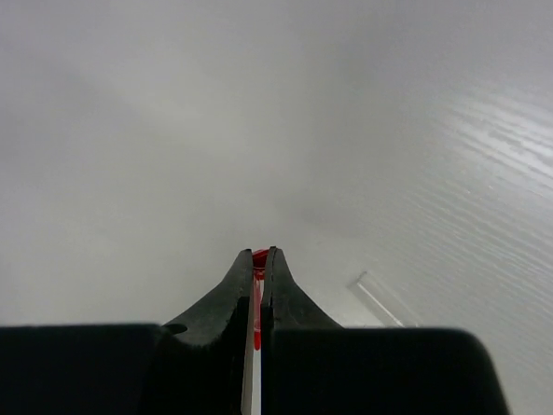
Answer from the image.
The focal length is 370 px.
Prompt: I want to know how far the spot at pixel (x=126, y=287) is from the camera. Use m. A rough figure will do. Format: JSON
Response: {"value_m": 0.26}

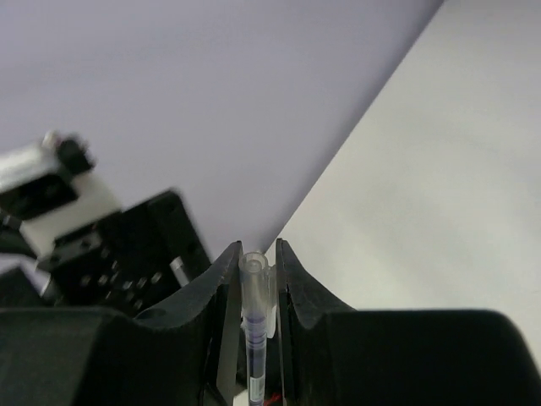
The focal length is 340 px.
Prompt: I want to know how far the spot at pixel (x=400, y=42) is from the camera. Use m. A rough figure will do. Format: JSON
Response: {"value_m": 0.62}

